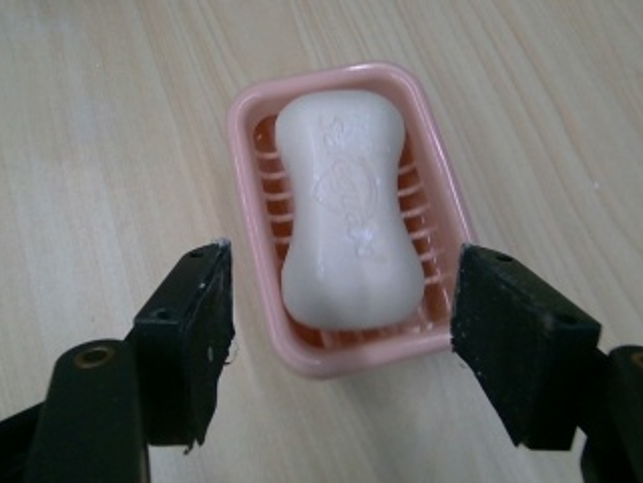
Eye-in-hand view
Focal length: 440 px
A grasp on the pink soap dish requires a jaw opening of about 8 centimeters.
